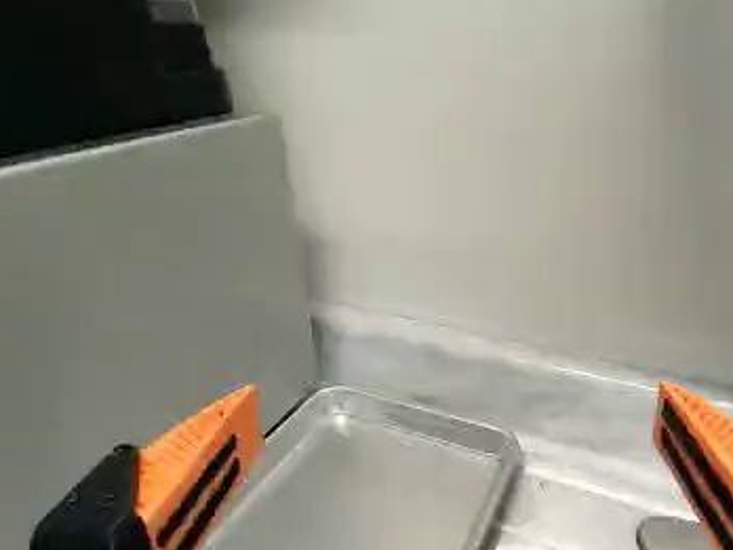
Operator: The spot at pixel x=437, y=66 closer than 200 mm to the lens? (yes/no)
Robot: no
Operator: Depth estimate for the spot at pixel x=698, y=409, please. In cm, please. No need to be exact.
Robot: approximately 14 cm
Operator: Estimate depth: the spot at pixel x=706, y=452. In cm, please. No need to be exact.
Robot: approximately 13 cm
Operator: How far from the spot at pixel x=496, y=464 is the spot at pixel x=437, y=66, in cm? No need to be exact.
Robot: approximately 38 cm
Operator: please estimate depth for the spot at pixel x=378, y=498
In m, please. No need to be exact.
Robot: approximately 0.47 m
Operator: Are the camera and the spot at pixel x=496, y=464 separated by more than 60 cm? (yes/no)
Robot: no
